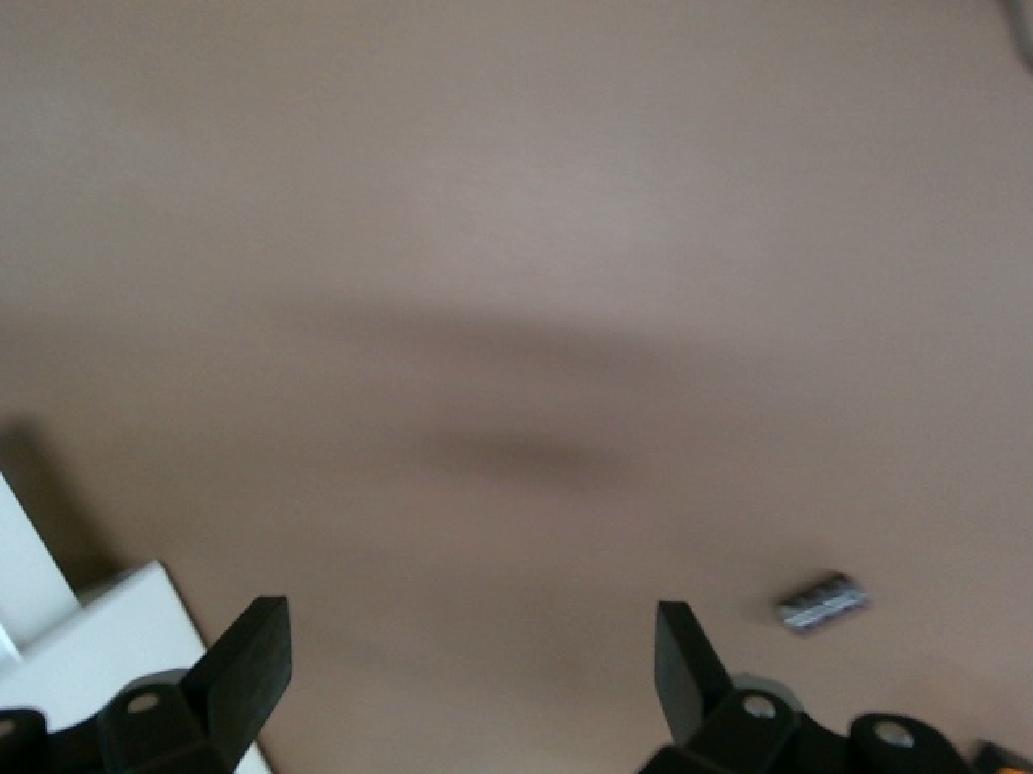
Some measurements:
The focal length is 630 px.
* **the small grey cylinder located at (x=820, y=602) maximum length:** 0.07 meters.
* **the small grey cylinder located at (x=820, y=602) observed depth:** 0.50 meters.
